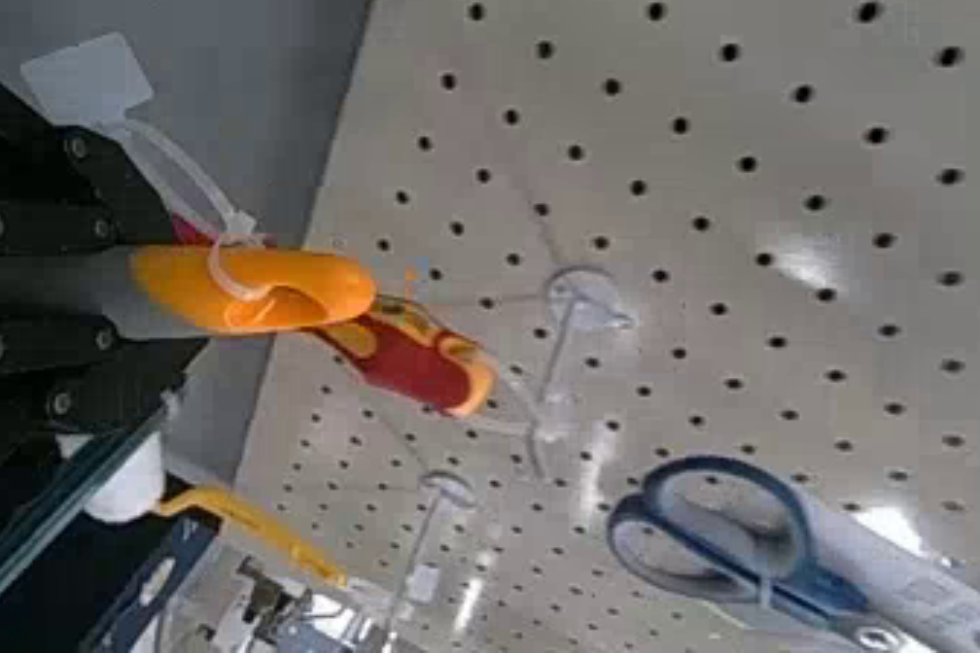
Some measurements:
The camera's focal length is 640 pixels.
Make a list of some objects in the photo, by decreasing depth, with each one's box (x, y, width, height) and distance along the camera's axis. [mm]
1. white tag: [405, 563, 35, 40], 471 mm
2. white pegboard hook: [382, 469, 96, 172], 389 mm
3. blue scissors: [607, 455, 303, 198], 360 mm
4. white pegboard hook: [540, 268, 96, 134], 284 mm

